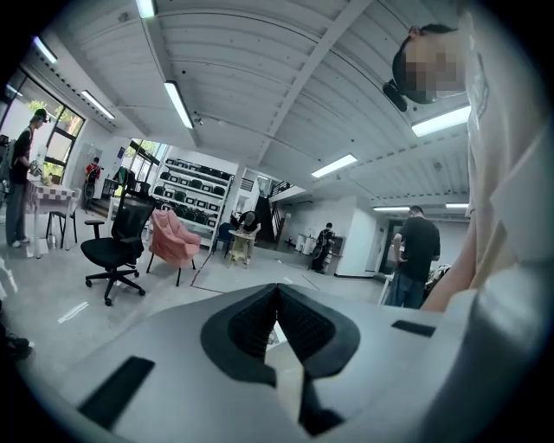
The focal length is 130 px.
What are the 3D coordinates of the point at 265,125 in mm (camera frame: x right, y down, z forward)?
(-218, -1835, 2163)

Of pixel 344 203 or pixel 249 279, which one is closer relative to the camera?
pixel 249 279

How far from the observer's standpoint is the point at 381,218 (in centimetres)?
438.5

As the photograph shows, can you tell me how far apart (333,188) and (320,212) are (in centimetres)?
125.6

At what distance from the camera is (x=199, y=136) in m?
2.794

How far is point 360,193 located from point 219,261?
177.60 inches

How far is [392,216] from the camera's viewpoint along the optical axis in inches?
168.97

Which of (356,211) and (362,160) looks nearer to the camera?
(362,160)

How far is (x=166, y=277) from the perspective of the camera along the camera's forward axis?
1.391 m

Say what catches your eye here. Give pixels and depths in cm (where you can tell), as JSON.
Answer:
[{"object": "pink chair", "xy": [172, 239], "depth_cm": 134.1}, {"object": "black chair", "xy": [117, 246]}]

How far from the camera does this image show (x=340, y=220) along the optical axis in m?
4.277

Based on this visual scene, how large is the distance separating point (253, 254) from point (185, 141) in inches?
156.89

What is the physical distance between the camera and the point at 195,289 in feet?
4.701

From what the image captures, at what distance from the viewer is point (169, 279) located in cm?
137.1

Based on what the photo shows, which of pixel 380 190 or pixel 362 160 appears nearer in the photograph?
pixel 362 160

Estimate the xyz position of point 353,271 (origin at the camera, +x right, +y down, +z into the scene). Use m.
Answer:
(2.680, 1.730, 4.025)

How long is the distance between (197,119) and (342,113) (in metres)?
2.460

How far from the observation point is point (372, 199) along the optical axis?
12.900 ft
